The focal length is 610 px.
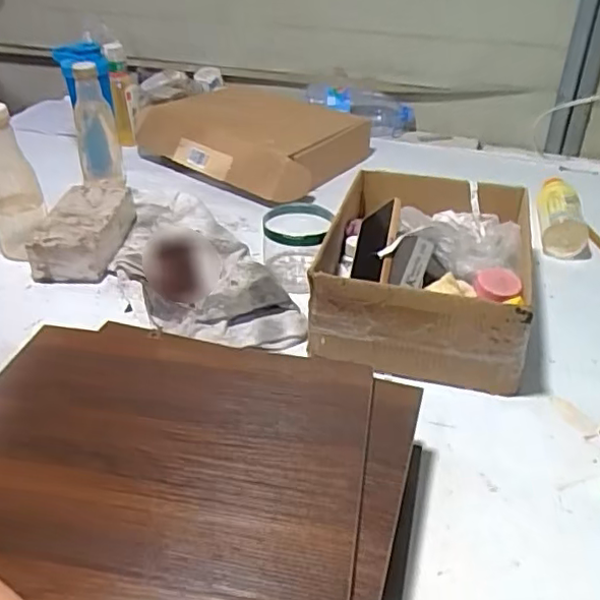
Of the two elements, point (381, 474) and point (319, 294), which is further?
point (319, 294)

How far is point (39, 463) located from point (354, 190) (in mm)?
591

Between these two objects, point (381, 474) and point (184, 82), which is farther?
point (184, 82)

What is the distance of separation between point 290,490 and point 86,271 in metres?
0.57

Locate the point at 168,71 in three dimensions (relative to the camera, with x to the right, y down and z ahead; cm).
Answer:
(-38.3, -66.4, 177.0)

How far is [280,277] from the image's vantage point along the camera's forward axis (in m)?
0.90

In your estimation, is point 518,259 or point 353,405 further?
point 518,259

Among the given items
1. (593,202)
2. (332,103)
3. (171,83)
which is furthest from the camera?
(171,83)

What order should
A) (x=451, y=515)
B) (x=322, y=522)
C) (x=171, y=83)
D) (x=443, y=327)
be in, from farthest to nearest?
(x=171, y=83) > (x=443, y=327) > (x=451, y=515) > (x=322, y=522)

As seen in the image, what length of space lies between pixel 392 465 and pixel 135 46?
1.71m

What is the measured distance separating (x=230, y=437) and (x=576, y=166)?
3.468ft

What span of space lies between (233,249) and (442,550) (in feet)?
1.90

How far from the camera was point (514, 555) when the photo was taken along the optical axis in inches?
21.04

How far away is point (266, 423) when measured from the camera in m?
0.52

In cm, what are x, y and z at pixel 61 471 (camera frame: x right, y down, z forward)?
(-18.9, 13.6, 48.2)

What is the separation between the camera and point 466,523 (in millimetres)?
560

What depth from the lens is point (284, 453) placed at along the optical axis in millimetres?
496

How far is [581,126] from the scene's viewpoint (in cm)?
119.6

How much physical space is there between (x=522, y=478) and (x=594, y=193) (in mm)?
768

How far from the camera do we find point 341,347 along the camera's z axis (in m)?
0.73

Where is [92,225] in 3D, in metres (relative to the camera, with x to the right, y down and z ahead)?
(-0.319, -0.115, 0.933)

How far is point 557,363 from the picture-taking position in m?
0.77

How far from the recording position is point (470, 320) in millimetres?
653
